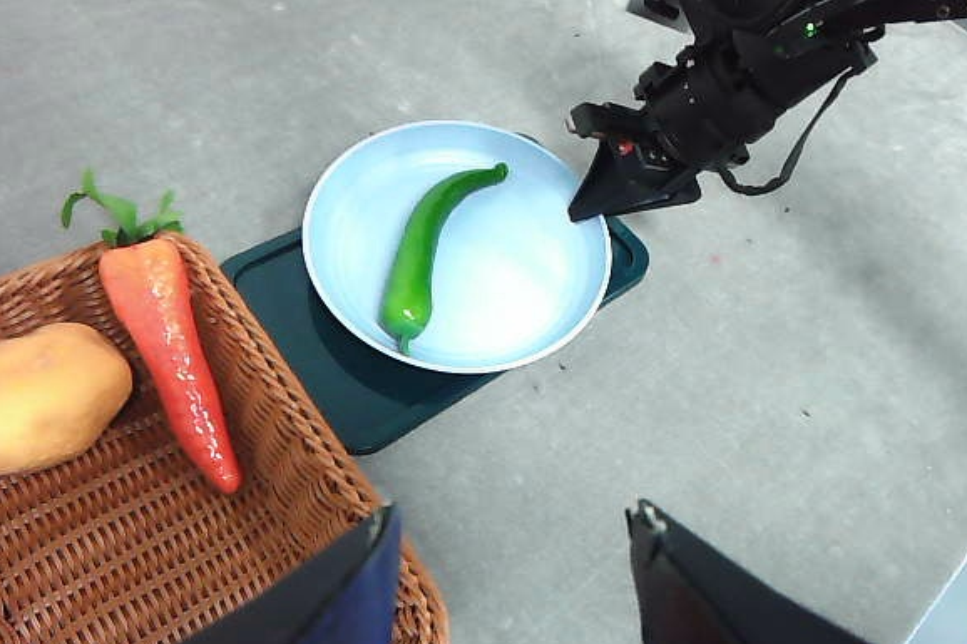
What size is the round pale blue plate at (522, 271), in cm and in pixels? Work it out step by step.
Physical size ≈ 20.4 cm
Edge pixels: (303, 247), (609, 247)
Size in the image = 609 - 303 = 306 px
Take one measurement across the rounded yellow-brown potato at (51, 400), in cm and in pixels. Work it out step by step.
Physical size ≈ 6.9 cm
Edge pixels: (51, 325), (51, 464)
Size in the image = 464 - 325 = 139 px
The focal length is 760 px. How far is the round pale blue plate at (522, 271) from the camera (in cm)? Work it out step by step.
Depth = focal length * physical size / size in the image = 760 * 20.4 / 306 = 50.7 cm
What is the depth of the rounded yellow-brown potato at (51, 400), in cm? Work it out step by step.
Depth = focal length * physical size / size in the image = 760 * 6.9 / 139 = 37.7 cm
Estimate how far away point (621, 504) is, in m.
0.451
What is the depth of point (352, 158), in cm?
52.4
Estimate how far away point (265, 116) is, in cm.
57.1
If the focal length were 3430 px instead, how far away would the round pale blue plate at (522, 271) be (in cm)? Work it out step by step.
Depth = focal length * physical size / size in the image = 3430 * 20.4 / 306 = 228.7 cm
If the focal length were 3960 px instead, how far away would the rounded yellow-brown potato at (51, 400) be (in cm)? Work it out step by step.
Depth = focal length * physical size / size in the image = 3960 * 6.9 / 139 = 196.6 cm
